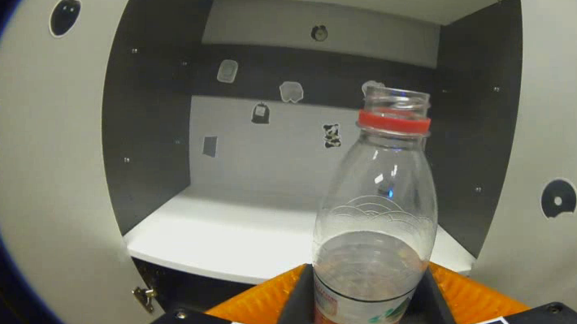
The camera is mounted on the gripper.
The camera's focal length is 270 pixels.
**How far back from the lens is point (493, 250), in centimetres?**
22.1

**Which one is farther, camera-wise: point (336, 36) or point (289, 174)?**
point (289, 174)

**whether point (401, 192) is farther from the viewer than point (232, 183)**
no

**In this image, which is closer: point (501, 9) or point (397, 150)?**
point (397, 150)

